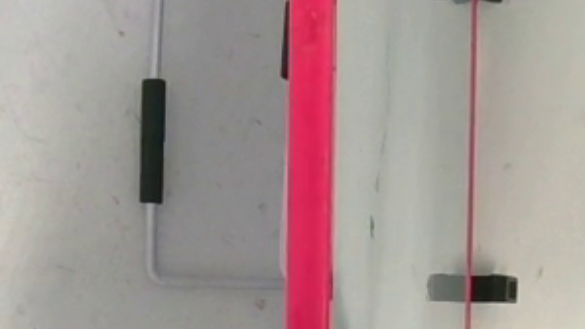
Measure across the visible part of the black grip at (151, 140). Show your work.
Actual span ≈ 5.2 cm
Opposite edges: (149, 201), (154, 79)
Span in pixels = √((154 - 149)² + (201 - 79)²) = 122 px
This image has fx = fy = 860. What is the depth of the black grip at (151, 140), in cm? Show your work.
Depth = focal length · actual span / span in pixels = 860 · 5.2 / 122 = 36.7 cm
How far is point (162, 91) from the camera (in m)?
0.367
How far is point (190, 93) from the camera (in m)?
0.373
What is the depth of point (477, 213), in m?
0.429
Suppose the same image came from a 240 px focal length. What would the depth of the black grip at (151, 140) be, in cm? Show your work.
Depth = focal length · actual span / span in pixels = 240 · 5.2 / 122 = 10.2 cm
